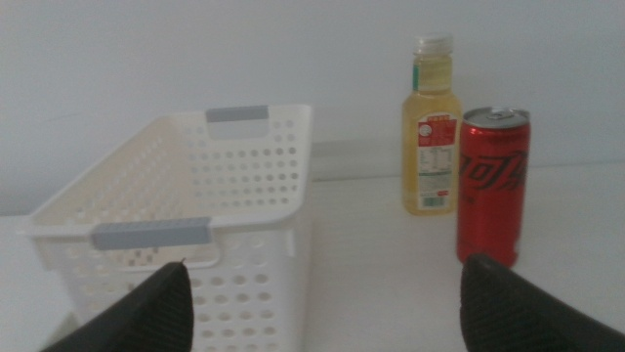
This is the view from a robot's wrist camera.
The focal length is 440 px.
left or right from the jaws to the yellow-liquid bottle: right
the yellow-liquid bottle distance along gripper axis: 36 centimeters
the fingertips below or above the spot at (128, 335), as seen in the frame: above
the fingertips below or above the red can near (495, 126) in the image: below
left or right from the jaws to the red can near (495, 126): right
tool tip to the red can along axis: 24 centimeters
